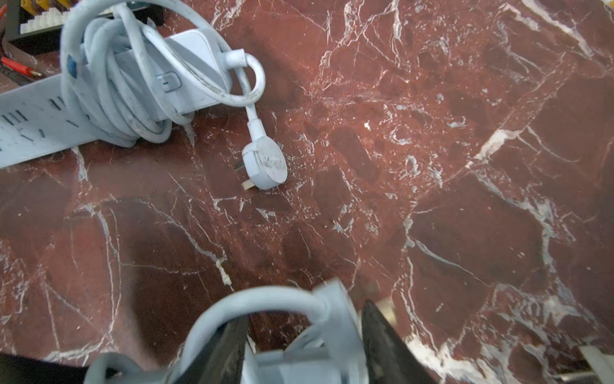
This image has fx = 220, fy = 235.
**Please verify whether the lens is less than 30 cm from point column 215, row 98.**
Yes.

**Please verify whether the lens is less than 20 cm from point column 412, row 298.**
Yes.

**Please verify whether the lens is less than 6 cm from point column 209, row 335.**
No.

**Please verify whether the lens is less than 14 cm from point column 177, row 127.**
No.

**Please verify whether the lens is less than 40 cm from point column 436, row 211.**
Yes.

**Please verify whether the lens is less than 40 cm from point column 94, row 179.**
Yes.

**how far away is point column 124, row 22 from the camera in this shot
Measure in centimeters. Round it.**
About 13 cm.

